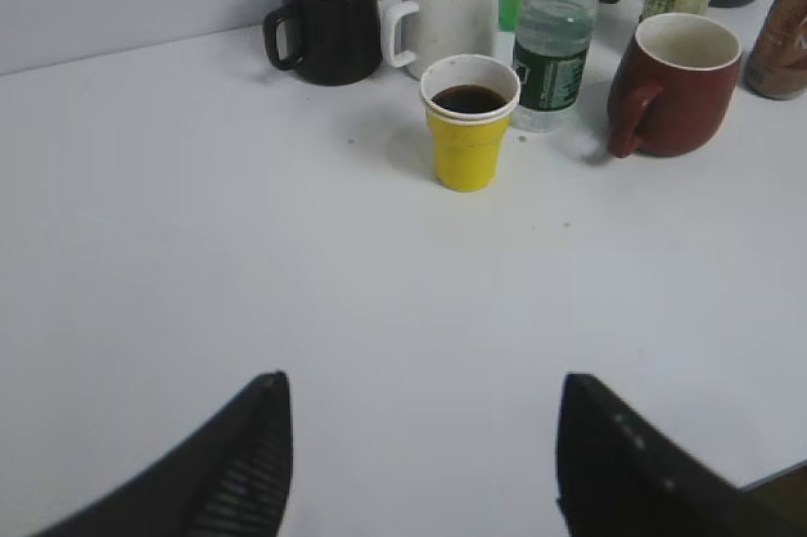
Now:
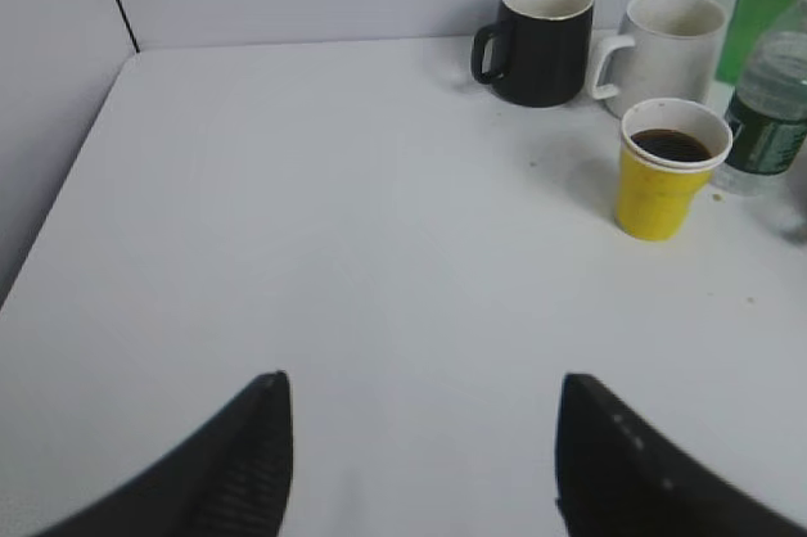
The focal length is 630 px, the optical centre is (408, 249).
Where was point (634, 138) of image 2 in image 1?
[435, 99]
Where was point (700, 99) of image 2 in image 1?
[489, 50]
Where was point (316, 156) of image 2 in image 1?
[123, 177]
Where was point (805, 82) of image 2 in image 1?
[570, 20]
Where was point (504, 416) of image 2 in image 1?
[374, 391]
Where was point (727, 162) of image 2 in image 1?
[523, 105]
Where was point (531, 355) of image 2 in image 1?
[387, 326]
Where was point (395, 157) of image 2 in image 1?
[210, 162]
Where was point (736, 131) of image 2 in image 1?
[524, 75]
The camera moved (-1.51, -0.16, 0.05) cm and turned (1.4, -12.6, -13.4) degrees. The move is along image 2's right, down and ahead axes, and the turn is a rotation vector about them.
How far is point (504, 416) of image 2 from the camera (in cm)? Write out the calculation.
Match in image 1: (374, 391)
Lens distortion: small
Corrected for the turn = (374, 391) rotated by (-1.4, 12.6, 13.4) degrees = (478, 413)
Parallax in x = 478 − 504 = -26 px
Pixels from centre = 478 − 408 = 70 px
Depth = (focal length × move right − pixels from centre × move ahead) ÷ parallax = (630 × (-1.51) − 70 × 0.05) ÷ (-26) = (-951.3 − 3.5) ÷ (-26) = -954.8 ÷ (-26) = 36.7 cm
